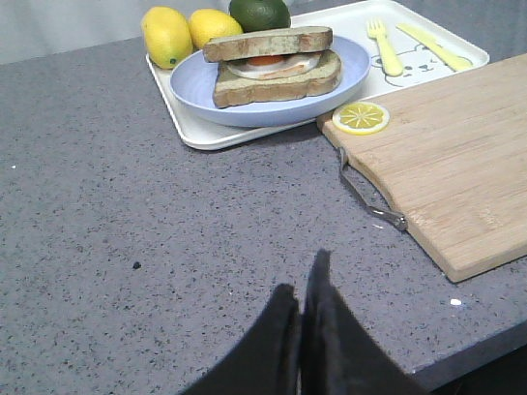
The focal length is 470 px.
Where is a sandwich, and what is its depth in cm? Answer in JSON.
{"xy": [274, 65], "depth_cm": 51.9}
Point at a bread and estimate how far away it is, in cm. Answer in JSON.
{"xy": [233, 91], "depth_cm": 50.4}
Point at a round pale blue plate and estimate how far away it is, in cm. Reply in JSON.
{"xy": [194, 75], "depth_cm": 56.1}
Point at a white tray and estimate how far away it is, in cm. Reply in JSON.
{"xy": [198, 133], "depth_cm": 50.3}
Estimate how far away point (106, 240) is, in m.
0.397
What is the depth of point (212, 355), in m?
0.309
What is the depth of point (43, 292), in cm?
35.9
